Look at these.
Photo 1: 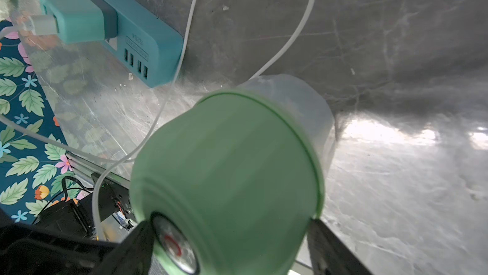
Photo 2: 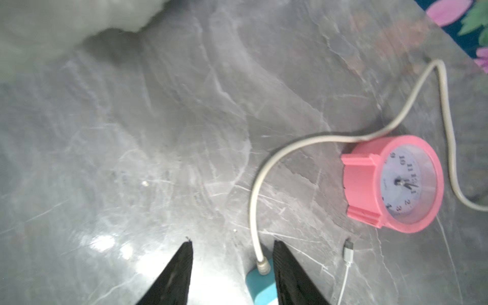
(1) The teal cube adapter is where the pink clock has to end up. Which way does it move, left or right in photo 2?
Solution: Left.
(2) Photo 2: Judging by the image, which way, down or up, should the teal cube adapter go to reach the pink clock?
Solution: Up.
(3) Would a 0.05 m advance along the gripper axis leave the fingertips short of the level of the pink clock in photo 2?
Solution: Yes.
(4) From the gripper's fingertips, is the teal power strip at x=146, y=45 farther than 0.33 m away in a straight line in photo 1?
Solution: No.
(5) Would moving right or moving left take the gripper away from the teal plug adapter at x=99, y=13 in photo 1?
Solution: Right.
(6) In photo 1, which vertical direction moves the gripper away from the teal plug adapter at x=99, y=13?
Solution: Down.
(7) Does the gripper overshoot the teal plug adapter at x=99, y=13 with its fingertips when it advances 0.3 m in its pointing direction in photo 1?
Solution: Yes.
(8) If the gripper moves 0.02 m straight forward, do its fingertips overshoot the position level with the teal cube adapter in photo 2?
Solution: No.
